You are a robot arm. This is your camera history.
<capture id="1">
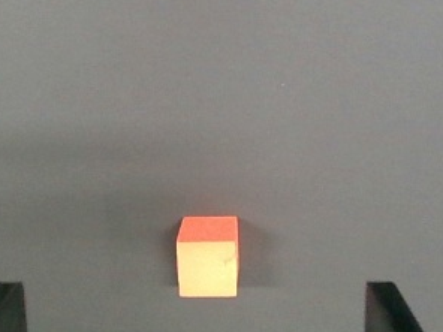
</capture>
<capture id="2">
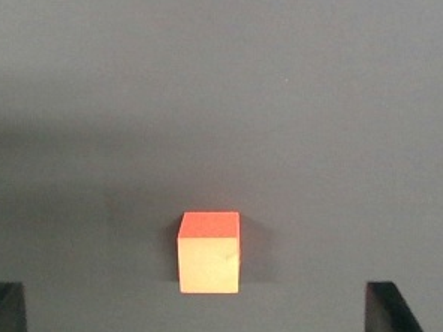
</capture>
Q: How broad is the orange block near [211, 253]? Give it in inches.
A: about 2.5 in
